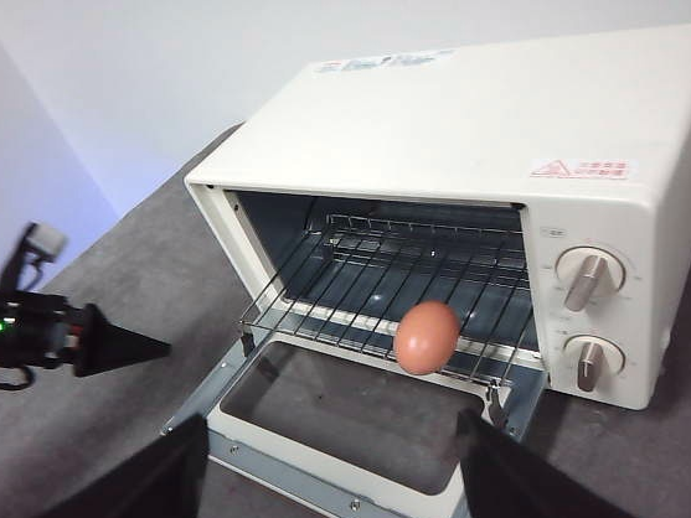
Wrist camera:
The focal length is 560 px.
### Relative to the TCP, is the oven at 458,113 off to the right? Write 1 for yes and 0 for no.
1

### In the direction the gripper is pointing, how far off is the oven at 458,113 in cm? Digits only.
31.0

